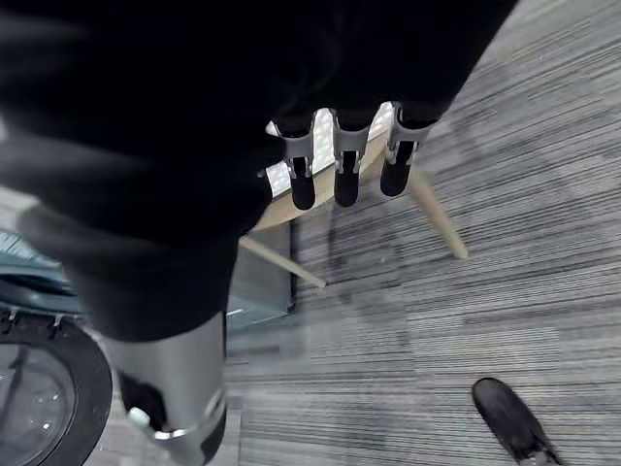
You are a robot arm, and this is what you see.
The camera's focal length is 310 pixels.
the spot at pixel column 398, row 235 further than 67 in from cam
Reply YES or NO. NO
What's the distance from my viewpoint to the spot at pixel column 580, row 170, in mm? Approximately 669 mm.
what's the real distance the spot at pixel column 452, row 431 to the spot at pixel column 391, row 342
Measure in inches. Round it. Around 8 in.
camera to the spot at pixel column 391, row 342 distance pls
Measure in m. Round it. It's about 0.74 m away.
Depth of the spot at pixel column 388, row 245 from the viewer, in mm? The spot at pixel column 388, row 245 sits about 829 mm away.
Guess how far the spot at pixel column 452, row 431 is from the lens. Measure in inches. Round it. Around 25 in.
